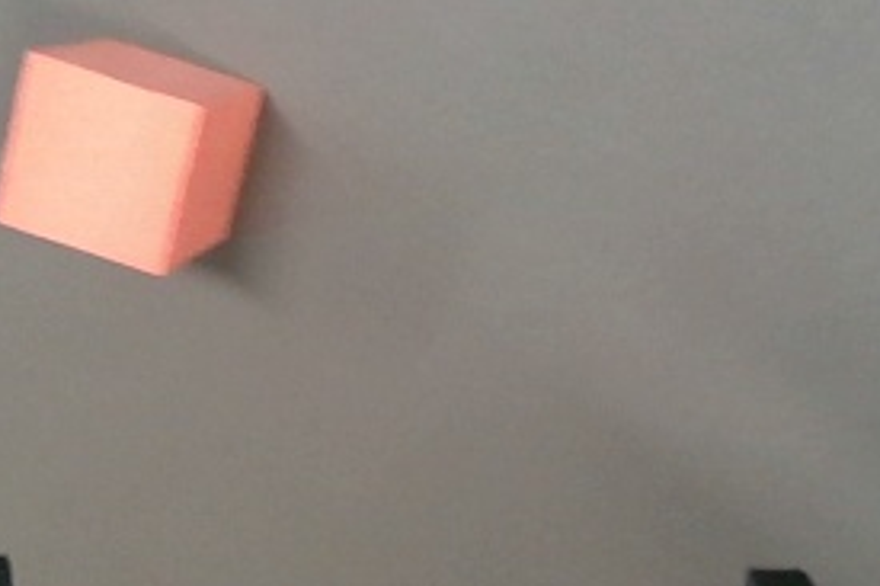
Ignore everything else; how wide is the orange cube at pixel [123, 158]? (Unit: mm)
approx. 84 mm
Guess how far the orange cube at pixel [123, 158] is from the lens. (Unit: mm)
approx. 405 mm
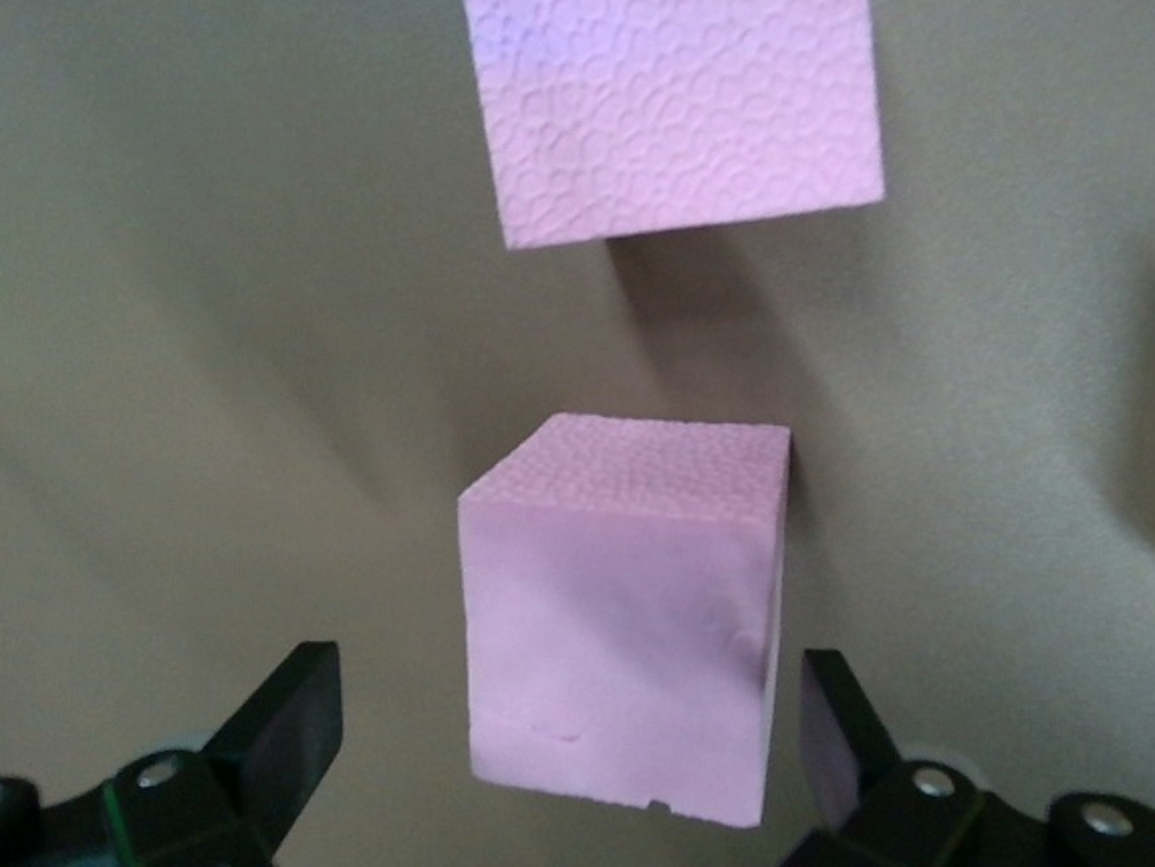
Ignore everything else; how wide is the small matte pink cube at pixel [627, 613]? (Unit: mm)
approx. 59 mm
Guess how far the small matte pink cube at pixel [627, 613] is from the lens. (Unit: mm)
approx. 141 mm
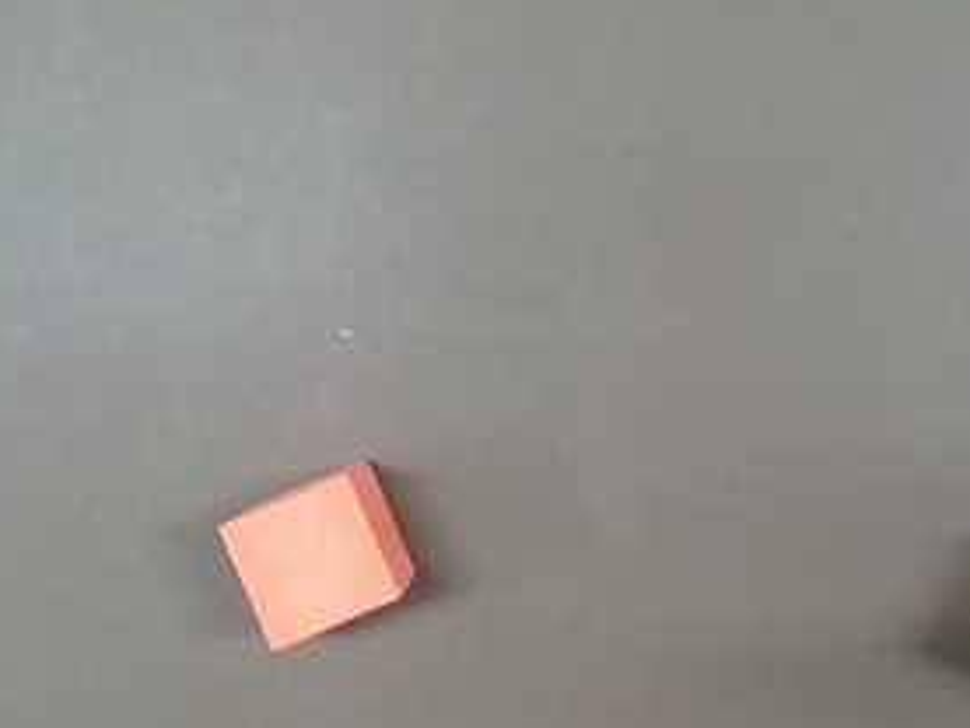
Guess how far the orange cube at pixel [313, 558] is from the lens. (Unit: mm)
approx. 592 mm
